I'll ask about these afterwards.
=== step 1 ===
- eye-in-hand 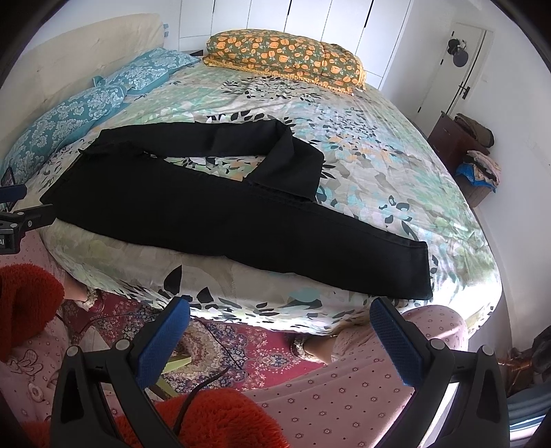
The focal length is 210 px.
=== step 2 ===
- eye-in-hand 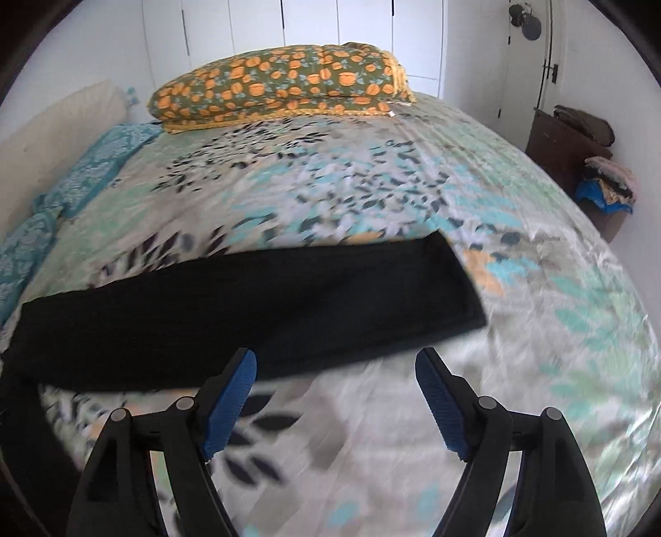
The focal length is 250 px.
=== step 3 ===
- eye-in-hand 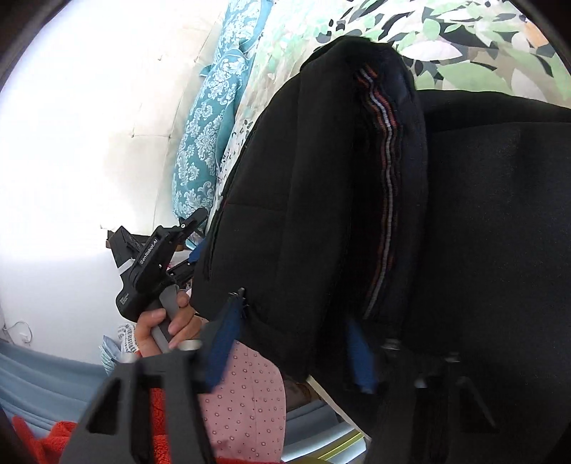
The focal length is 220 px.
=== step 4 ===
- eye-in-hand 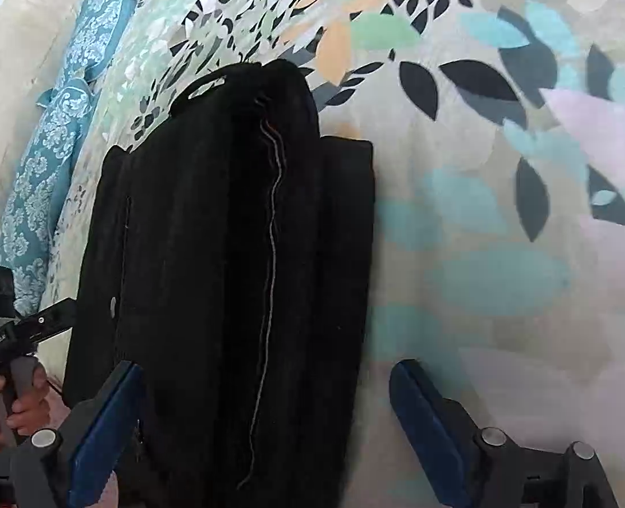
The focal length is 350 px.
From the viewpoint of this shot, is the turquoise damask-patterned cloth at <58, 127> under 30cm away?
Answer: No
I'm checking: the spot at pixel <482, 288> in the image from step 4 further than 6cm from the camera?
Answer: Yes
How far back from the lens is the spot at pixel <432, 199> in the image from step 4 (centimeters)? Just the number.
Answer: 12.1
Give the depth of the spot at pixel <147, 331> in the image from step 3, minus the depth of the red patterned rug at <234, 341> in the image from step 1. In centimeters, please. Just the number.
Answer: -40.4
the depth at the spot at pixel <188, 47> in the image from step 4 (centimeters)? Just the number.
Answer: 36.5
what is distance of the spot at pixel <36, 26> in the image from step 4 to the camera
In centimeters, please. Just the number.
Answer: 84.3
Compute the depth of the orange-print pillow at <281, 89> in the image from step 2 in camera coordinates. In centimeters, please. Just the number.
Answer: 60.9
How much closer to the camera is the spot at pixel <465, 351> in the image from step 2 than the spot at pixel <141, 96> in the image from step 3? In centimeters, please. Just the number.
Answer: 44.7
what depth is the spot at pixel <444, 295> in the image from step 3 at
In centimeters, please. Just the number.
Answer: 8.1
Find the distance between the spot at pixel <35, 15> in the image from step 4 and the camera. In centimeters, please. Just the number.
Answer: 83.2
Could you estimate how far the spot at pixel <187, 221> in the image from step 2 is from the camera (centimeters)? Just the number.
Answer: 36.2
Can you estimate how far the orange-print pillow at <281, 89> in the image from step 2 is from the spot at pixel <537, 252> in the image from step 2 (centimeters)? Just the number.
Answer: 79.7
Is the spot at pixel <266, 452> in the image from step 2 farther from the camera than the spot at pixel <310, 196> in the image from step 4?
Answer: Yes
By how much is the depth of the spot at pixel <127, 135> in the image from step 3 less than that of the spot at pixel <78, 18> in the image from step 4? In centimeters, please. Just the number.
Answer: 26.4
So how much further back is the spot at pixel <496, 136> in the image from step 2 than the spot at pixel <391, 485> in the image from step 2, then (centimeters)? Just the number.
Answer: 43.4
